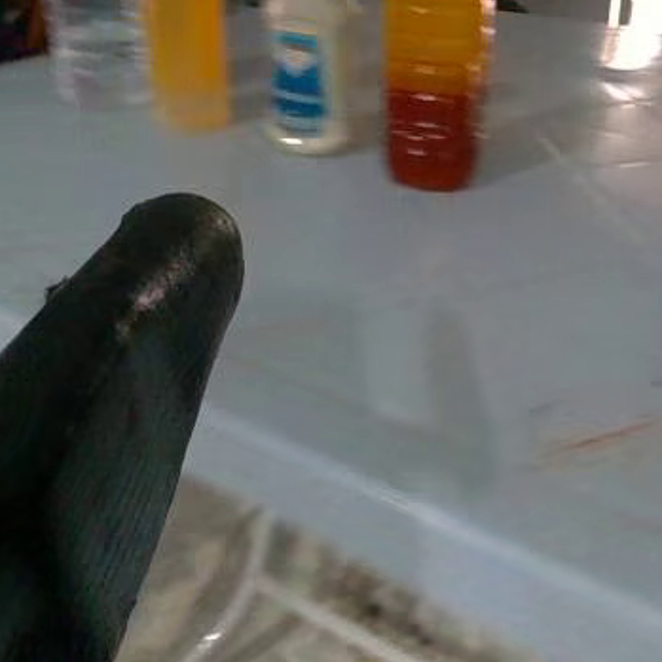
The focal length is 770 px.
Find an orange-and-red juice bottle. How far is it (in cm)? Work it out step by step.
Position in the image: (435, 2)
Edge pixels: (384, 3), (496, 3)
Span in pixels = 496 - 384 = 112 px
Real span ≈ 6.0 cm
Distance from the camera = focal length * real span / span in pixels = 770 * 6.0 / 112 = 41.2 cm
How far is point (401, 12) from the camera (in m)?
0.404
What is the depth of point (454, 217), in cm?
42.2
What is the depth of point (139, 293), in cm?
7.6
